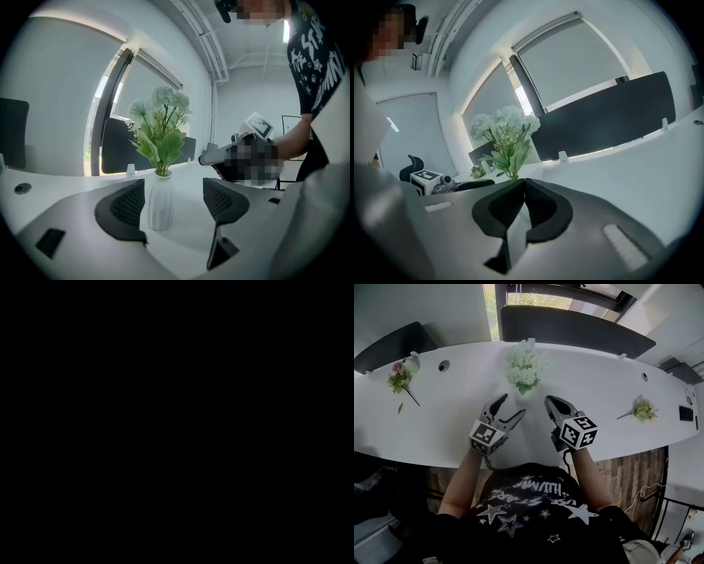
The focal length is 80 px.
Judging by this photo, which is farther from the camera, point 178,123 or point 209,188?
point 178,123

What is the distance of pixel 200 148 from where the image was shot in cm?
123.1

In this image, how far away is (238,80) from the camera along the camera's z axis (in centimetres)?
170.5

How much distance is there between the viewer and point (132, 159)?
1.213 ft

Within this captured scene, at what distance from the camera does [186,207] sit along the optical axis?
207mm

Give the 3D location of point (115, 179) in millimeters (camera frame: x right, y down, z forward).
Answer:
(-253, 170, 291)

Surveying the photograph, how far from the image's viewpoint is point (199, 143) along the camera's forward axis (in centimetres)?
120.9

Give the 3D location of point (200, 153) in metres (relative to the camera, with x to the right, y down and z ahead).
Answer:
(0.404, 0.211, 1.268)

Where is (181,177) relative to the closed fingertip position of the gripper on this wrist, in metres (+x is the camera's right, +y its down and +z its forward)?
(0.030, 0.156, 0.322)

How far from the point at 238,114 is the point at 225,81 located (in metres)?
0.950

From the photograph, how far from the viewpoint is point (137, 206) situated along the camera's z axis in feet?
0.219

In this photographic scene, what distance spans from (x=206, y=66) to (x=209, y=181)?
2.384 meters

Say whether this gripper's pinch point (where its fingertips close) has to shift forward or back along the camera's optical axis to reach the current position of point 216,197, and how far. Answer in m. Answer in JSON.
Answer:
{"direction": "back", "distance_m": 0.049}

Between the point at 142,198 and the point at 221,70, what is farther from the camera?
the point at 221,70

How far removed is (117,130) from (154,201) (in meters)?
0.316

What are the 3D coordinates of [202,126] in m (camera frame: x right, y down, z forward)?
(0.451, -0.219, 1.298)

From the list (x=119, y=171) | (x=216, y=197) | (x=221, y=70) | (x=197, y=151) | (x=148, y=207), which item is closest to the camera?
(x=216, y=197)

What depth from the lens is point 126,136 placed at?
341 mm

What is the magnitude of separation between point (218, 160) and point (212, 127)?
1873 millimetres

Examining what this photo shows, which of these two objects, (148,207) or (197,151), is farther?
(197,151)

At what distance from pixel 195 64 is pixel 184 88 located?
0.573 m

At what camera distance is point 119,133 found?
1.036ft

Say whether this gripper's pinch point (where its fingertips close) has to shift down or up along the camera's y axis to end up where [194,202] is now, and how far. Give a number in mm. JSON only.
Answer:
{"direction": "down", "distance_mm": 152}

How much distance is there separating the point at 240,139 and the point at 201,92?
1383 mm

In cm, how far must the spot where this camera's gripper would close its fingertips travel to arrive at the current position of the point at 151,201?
7.7

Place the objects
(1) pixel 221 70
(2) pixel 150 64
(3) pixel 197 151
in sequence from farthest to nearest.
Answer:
(1) pixel 221 70
(3) pixel 197 151
(2) pixel 150 64

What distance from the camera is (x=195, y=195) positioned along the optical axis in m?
0.272
